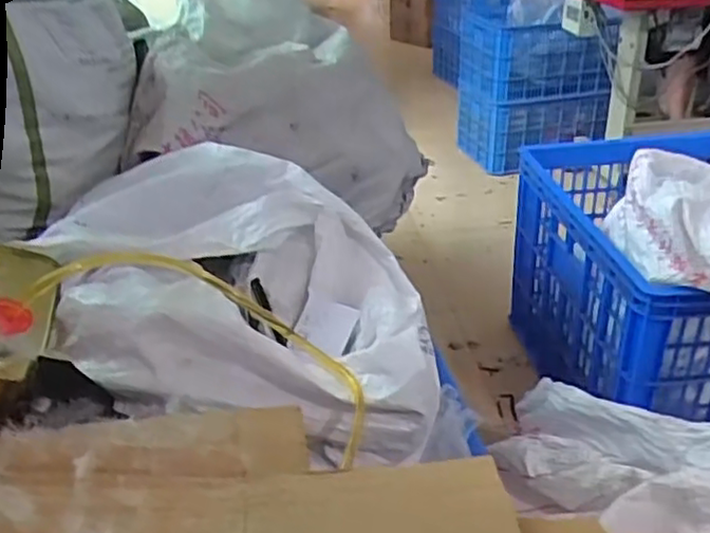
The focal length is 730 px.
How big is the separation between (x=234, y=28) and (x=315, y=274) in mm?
619

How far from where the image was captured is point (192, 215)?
0.923 m

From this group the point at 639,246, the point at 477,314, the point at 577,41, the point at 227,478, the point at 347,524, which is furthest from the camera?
the point at 577,41

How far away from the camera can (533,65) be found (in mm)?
2644

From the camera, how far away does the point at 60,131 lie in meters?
1.044

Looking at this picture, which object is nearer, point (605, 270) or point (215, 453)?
point (215, 453)

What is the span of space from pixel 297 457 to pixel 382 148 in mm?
796

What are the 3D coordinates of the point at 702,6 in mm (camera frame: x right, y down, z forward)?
(1039, -776, 2198)

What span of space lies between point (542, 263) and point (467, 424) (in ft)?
3.033

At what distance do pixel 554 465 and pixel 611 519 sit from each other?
12.6 cm

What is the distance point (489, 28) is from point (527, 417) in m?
1.711

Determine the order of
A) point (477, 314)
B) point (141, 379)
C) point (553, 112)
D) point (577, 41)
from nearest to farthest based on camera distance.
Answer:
point (141, 379)
point (477, 314)
point (577, 41)
point (553, 112)

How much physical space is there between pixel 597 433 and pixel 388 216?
1.761ft

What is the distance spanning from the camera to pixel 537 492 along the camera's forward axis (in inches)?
48.91

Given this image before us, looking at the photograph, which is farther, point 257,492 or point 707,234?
point 707,234

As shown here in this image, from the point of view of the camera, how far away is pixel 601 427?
123.2cm

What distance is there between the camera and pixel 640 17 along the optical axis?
2.217 m

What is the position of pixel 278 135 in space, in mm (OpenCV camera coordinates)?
(-125, -213, 1198)

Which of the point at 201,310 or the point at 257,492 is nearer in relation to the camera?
the point at 257,492

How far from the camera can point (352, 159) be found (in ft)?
4.202

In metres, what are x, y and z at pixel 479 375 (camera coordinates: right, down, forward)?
(0.308, 0.272, 1.823)

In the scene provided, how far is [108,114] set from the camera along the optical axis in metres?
1.118

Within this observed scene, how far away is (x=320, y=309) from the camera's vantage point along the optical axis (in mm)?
861
